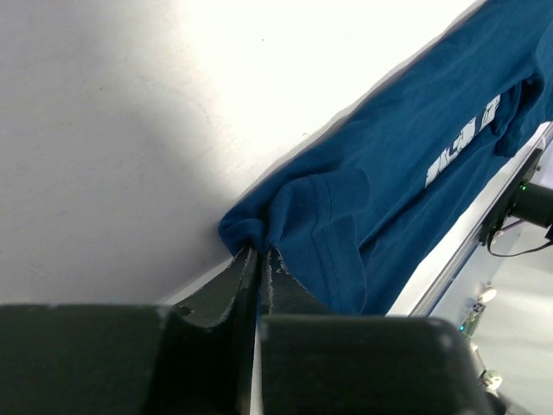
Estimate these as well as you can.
In the real scene, pixel column 337, row 27 and pixel column 84, row 302 are separated by 5.6 inches, point to point.
Relative to the camera, pixel column 481, row 310 sits at a depth of 36.3 inches.
The camera sees pixel column 337, row 27 at a depth of 5.5 inches.
Pixel column 311, row 163 is at a depth of 6.2 inches.
